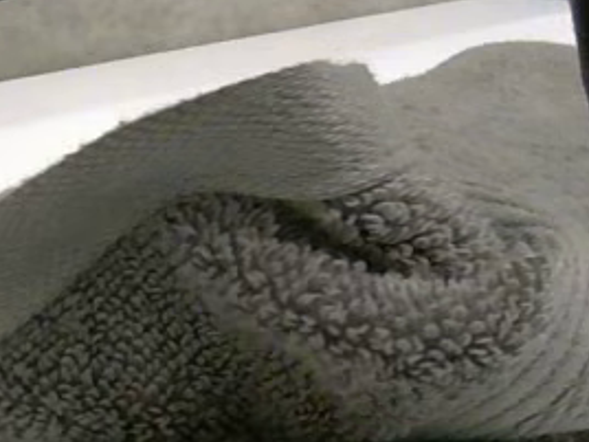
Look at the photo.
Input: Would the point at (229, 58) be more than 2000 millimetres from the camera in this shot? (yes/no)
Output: no
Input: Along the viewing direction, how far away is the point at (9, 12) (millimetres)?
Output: approximately 639 millimetres
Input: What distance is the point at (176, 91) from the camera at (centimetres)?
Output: approximately 60.5 centimetres
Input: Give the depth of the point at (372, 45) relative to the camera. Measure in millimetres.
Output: approximately 733 millimetres
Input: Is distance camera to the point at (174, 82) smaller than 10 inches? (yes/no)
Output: no
